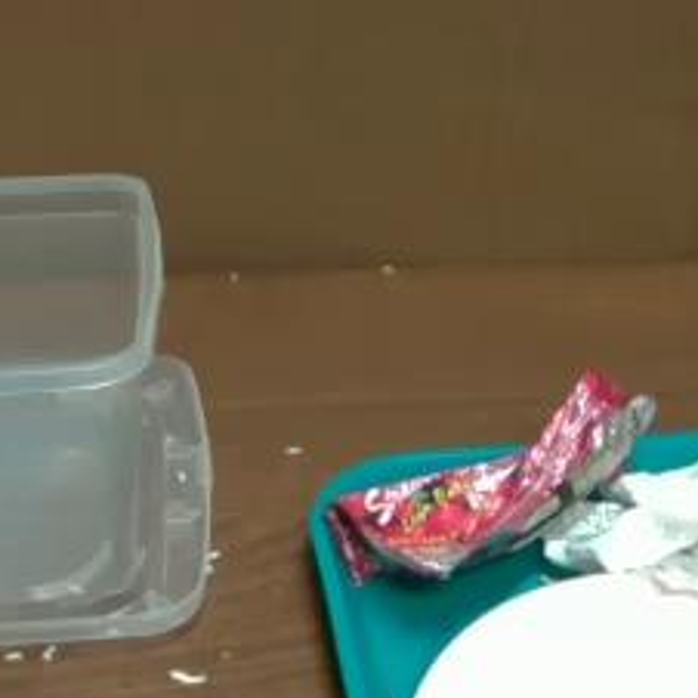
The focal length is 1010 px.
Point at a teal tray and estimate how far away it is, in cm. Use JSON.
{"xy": [396, 616], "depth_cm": 34.9}
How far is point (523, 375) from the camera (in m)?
0.504
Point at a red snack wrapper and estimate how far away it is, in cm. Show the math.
Pixel: (421, 526)
Endpoints: (346, 565), (654, 407)
Apparent size = sqrt((654 - 346)^2 + (565 - 407)^2) = 346 px
Physical size: about 13.5 cm
Distance from the camera = focal length * physical size / apparent size = 1010 * 13.5 / 346 = 39.4 cm
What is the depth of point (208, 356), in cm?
52.3
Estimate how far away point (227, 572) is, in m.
0.375
